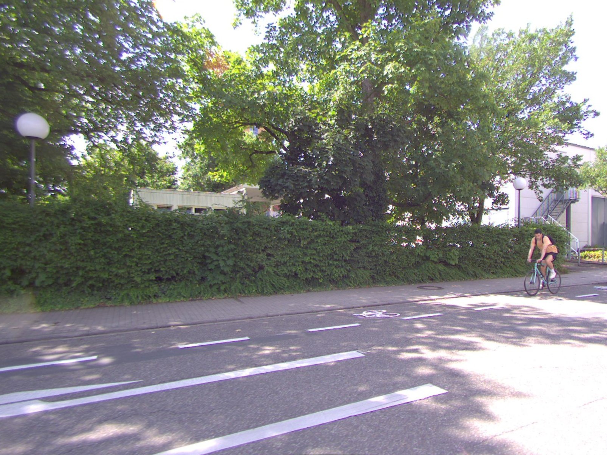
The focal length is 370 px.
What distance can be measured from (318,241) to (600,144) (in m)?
25.0

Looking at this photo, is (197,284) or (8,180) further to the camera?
(8,180)

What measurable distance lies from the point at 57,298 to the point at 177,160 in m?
36.3

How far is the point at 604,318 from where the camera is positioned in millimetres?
6398

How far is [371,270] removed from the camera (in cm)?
1146

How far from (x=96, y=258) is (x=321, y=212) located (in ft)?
18.6

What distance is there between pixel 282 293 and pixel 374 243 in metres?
3.50

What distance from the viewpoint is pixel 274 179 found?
11.3 metres

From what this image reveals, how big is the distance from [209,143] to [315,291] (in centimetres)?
966

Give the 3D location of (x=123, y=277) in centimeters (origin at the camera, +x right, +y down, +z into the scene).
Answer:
(-397, 107, 859)

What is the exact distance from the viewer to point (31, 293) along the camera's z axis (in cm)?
786

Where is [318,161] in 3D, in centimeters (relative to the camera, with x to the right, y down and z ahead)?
(47, -192, 1131)

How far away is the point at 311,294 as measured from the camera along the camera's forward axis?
30.1 feet

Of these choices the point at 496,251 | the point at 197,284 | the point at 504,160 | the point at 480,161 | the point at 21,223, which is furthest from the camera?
the point at 504,160

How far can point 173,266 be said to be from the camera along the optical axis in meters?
8.99

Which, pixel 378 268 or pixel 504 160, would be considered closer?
pixel 378 268

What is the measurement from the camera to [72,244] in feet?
26.5

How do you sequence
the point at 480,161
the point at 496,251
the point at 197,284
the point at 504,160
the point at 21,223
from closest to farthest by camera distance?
1. the point at 21,223
2. the point at 197,284
3. the point at 480,161
4. the point at 496,251
5. the point at 504,160

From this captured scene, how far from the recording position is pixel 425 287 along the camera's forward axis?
1034 cm

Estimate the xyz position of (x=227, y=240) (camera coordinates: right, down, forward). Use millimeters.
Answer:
(-1886, 314, 9493)

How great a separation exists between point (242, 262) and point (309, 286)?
199cm

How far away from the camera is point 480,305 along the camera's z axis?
7798 millimetres

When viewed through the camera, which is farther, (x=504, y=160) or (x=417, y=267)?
(x=504, y=160)
